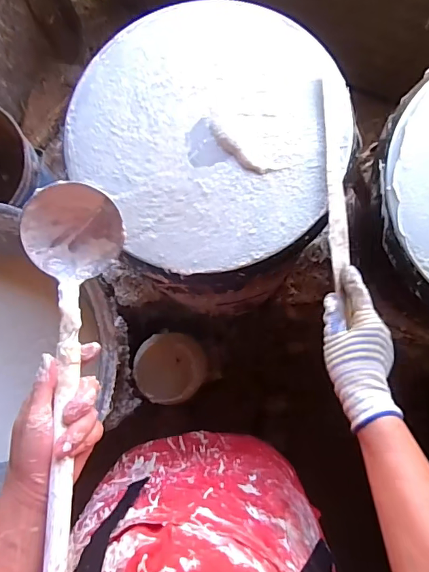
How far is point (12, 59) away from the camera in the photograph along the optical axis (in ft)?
4.458

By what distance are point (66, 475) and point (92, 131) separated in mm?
452

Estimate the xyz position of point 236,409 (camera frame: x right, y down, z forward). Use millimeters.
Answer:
(64, 359, 1301)

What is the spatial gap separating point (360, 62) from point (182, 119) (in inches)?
37.10

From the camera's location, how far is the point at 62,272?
1.440ft

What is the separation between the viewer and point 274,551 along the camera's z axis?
482 mm

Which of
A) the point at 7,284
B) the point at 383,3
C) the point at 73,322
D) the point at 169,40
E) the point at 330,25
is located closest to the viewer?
the point at 73,322

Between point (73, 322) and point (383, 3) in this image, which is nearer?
point (73, 322)

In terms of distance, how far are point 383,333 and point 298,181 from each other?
0.219m

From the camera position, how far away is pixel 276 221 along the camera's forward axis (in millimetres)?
585

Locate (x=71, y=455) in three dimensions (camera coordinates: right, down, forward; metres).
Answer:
(-0.123, 0.145, 0.377)

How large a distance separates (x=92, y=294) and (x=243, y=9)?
47.9cm

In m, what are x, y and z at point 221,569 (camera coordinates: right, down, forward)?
(0.006, 0.255, 0.397)

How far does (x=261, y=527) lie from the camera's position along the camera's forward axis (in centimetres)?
51.7

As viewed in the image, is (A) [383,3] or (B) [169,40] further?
(A) [383,3]

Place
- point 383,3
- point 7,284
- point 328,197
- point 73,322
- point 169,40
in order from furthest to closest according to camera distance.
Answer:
point 383,3 → point 7,284 → point 169,40 → point 328,197 → point 73,322

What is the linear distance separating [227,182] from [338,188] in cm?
14.0

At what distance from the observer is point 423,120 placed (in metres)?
0.606

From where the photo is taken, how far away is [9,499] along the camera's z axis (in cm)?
36.6

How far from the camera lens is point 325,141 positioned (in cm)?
59.6

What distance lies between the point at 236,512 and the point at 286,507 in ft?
0.280

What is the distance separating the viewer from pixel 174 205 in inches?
23.49
